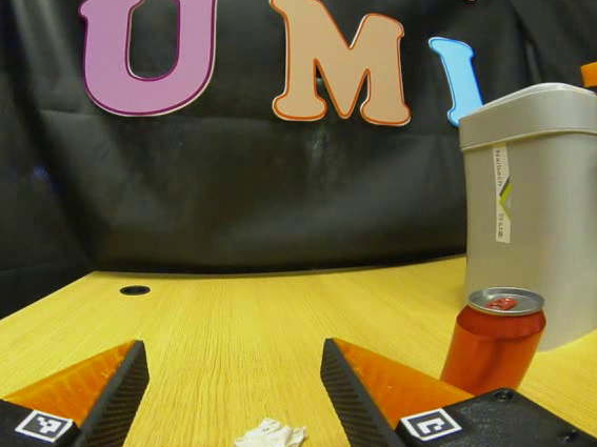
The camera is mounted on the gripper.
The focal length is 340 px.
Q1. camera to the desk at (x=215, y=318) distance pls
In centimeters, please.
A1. Somewhere near 42.0 centimeters.

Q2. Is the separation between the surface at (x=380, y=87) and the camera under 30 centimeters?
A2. No

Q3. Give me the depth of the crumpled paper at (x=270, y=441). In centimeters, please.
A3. About 17.7 centimeters.

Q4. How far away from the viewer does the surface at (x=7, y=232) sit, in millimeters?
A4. That's 444 millimeters.

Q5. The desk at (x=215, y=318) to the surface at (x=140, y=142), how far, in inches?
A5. My estimate is 14.2 inches.

